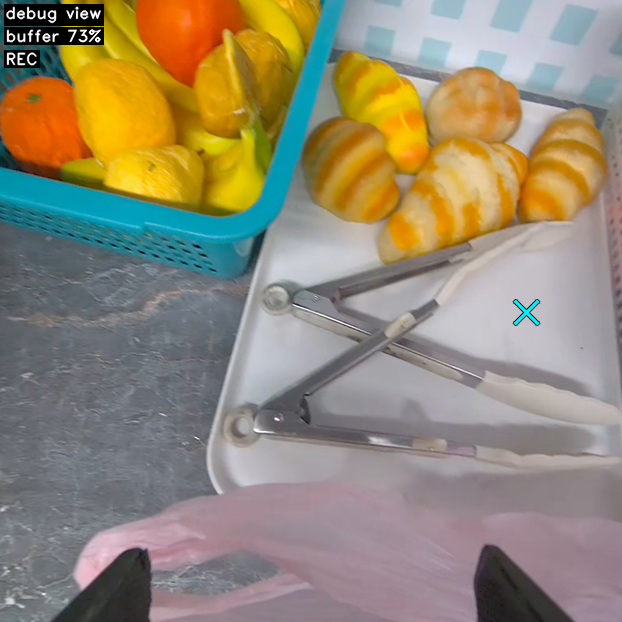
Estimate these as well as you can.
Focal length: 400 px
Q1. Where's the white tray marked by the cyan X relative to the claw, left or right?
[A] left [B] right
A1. B

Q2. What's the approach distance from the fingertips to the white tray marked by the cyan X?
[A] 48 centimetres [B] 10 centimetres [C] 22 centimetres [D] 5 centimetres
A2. C

